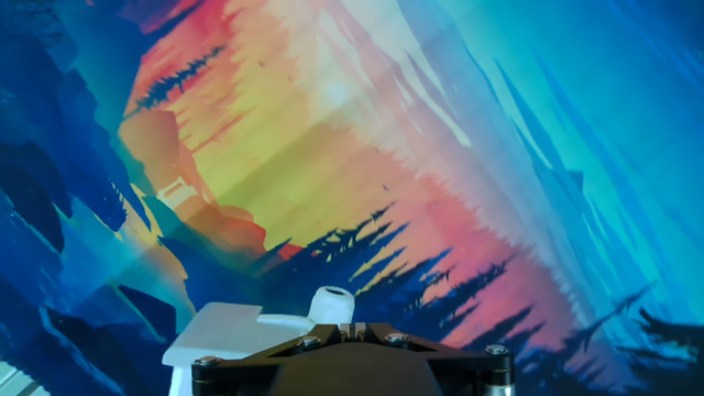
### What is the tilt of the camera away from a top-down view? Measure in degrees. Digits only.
7

